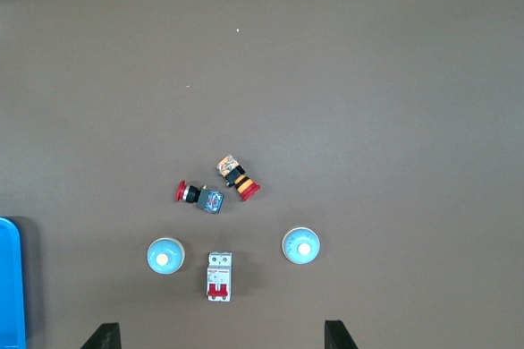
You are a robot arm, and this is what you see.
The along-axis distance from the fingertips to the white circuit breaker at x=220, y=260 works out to 397 millimetres.
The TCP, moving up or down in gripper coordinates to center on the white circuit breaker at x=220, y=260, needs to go 83 millimetres down.
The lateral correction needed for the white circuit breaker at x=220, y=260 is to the left.
